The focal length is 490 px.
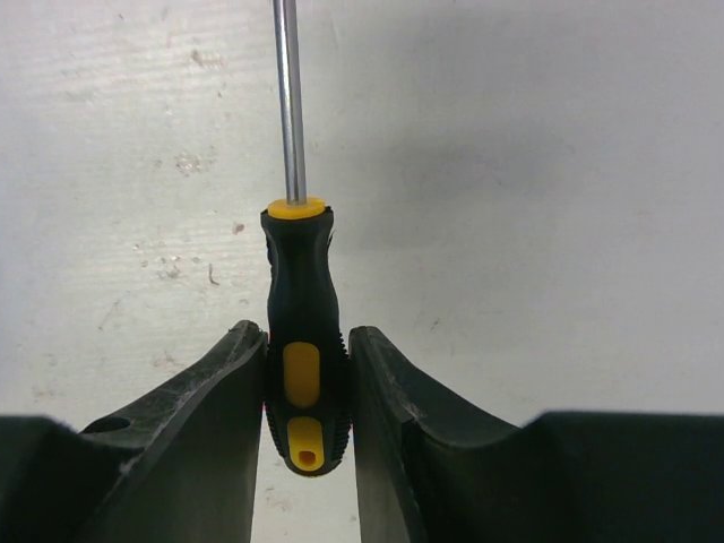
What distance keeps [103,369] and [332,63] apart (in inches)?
7.48

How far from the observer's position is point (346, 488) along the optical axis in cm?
28.7

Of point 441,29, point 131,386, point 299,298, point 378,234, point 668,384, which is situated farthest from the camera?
point 668,384

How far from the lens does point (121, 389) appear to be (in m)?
0.25

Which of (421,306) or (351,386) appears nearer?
(351,386)

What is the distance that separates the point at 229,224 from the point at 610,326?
0.19m

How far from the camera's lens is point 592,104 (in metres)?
0.21

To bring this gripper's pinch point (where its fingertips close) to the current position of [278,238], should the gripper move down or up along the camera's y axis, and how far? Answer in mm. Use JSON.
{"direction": "up", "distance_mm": 26}

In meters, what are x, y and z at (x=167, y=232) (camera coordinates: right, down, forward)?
(-0.090, -0.018, 0.221)

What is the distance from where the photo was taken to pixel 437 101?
20.7cm

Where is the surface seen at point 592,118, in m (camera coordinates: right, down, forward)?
(0.096, -0.065, 0.215)

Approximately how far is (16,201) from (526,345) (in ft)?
0.84

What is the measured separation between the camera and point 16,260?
0.723ft

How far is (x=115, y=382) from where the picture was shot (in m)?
0.25

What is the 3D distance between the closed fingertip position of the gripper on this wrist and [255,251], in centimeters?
9.0

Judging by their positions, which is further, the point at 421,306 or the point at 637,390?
the point at 637,390

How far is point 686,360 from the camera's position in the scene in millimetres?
267

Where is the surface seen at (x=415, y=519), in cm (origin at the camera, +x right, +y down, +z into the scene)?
(0.7, 3.1, 6.2)

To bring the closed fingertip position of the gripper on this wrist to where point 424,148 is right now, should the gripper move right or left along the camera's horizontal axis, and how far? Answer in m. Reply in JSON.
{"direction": "right", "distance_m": 0.044}

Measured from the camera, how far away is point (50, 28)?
18.4 cm

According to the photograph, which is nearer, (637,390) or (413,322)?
(413,322)

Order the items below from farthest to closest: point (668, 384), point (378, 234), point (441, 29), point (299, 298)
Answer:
point (668, 384), point (378, 234), point (441, 29), point (299, 298)

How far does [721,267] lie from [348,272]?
0.581 feet

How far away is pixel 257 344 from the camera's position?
118mm

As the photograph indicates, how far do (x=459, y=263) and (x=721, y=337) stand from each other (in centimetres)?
14.2

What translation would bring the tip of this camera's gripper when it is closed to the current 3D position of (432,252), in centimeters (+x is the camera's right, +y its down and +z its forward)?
(4.9, -2.7, 8.5)

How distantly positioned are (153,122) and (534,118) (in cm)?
16.2
